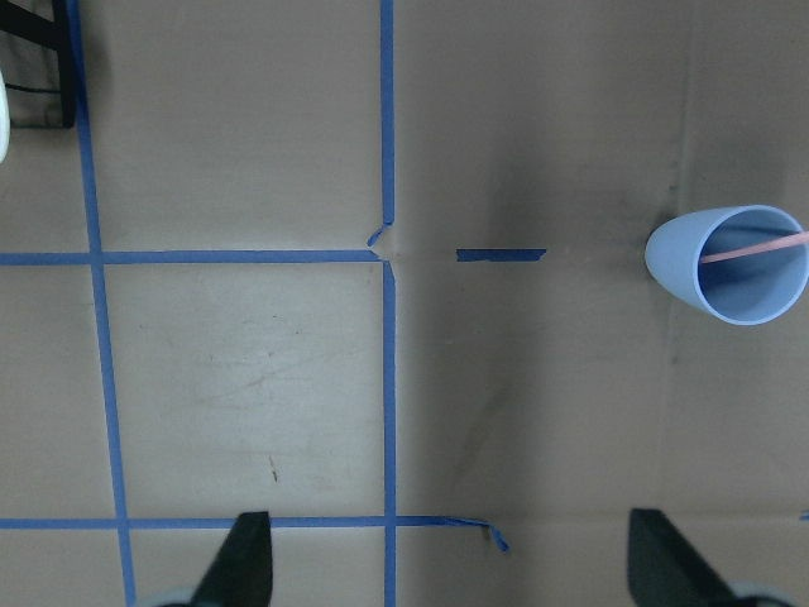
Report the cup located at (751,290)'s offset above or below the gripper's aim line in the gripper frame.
4.0cm up
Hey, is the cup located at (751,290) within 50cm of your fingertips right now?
yes
